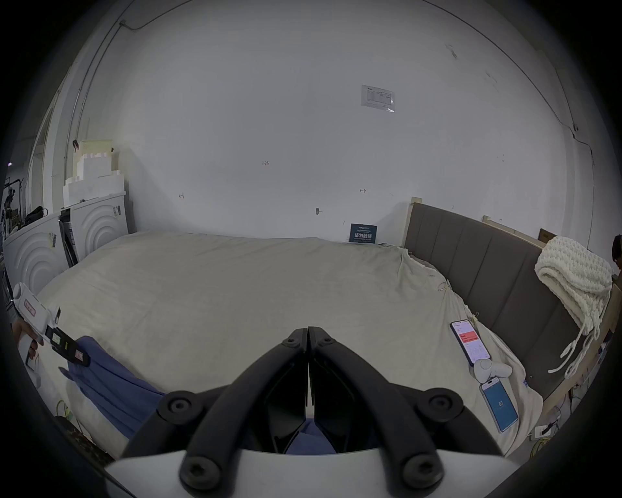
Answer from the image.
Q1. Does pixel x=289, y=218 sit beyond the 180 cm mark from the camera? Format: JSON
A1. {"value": false}

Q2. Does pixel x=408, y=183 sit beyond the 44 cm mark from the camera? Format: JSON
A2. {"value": true}

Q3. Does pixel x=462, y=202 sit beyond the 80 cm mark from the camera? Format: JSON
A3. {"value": true}

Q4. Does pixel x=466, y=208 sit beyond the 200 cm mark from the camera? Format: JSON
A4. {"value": false}

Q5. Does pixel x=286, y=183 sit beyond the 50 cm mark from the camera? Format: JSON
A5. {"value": true}

